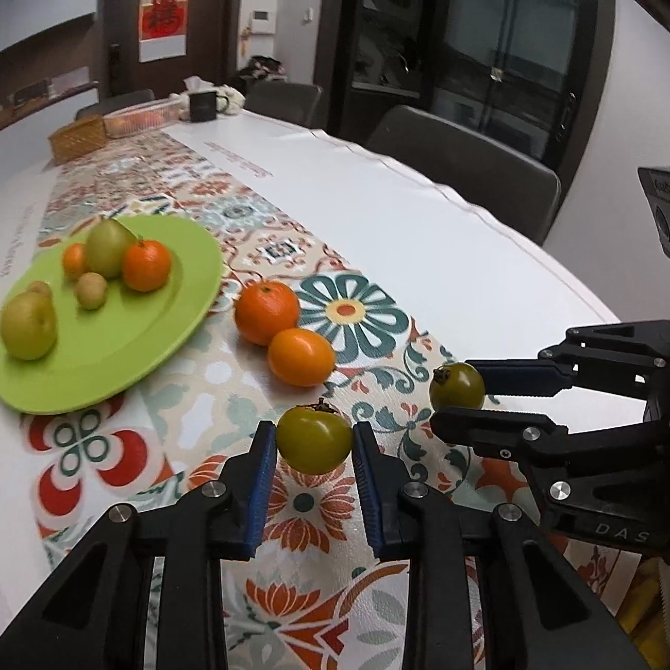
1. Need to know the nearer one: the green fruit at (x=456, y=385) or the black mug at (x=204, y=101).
The green fruit.
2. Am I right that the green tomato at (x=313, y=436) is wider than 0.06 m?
No.
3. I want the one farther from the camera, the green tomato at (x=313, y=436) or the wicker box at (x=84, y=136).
The wicker box.
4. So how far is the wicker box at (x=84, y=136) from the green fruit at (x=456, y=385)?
0.965 m.
